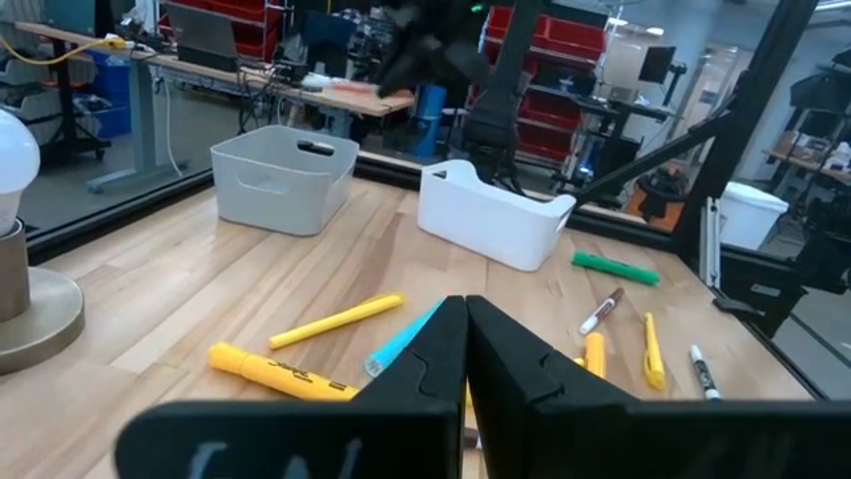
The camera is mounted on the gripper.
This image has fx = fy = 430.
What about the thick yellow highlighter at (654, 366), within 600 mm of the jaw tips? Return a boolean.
True
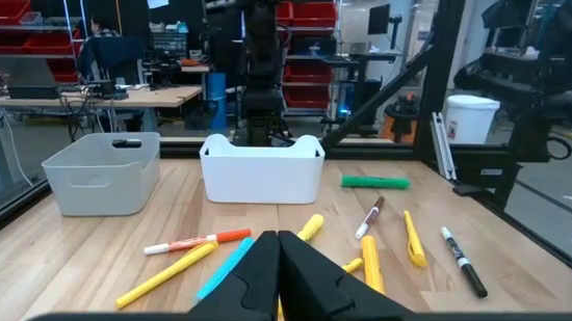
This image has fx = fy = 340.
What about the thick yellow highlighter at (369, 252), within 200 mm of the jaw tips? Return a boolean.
False
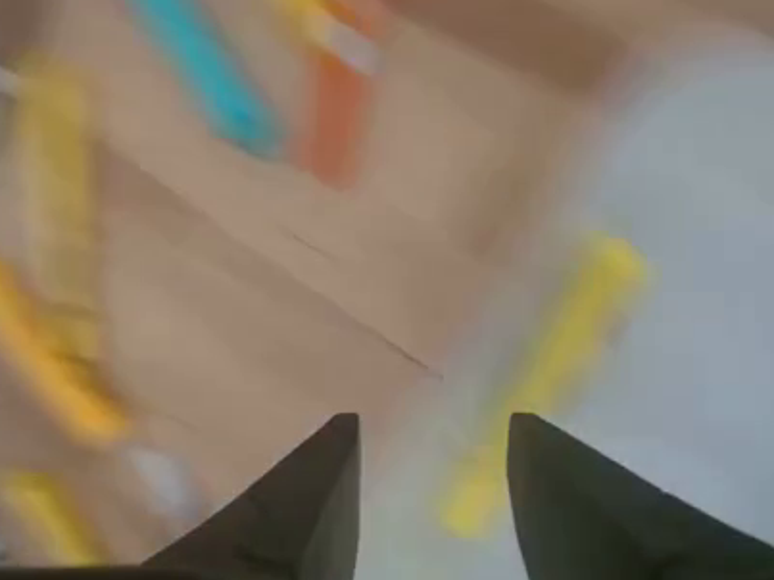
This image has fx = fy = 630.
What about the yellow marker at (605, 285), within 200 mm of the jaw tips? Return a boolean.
True
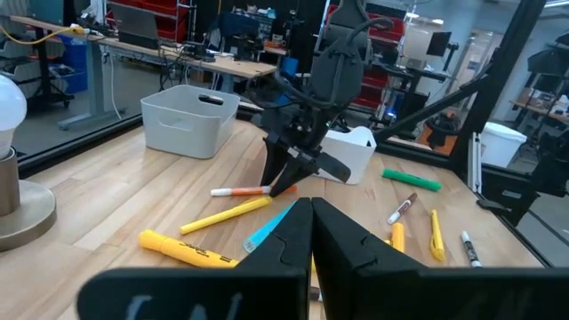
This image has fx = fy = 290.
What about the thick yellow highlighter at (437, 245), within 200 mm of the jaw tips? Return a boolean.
False
